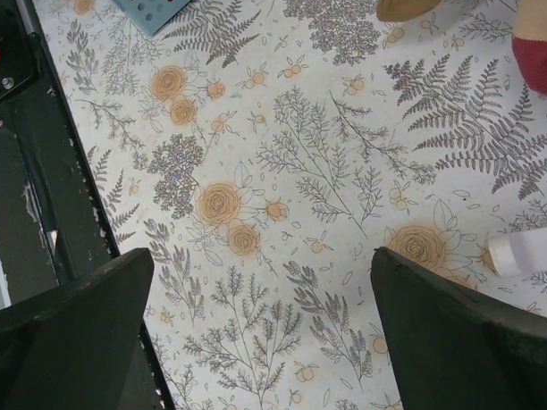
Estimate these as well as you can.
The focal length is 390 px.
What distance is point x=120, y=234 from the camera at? 14.6 in.
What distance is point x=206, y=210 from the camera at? 14.0 in.
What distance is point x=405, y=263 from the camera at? 4.8 in.
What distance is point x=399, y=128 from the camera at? 13.0 in.
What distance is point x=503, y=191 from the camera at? 11.8 in.
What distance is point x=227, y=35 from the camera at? 15.6 in.
